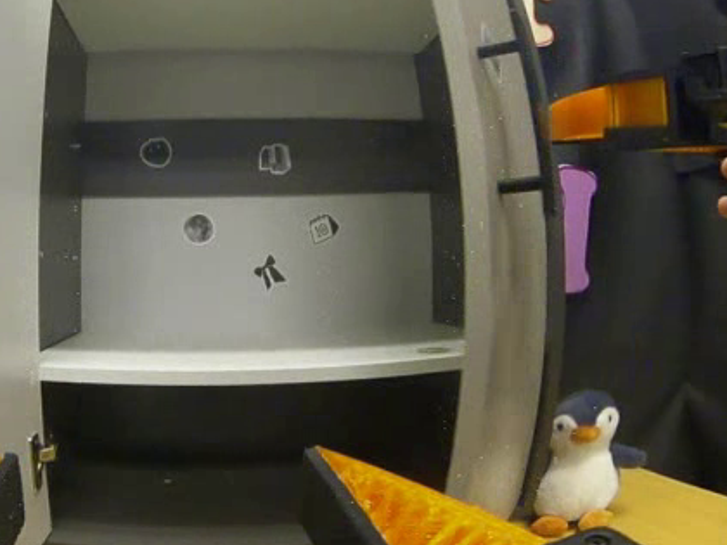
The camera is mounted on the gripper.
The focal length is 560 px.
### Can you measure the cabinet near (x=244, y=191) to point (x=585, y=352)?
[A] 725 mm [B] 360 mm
A

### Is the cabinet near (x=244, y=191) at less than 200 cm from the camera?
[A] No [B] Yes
B

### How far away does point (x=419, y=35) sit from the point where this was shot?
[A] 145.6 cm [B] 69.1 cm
B

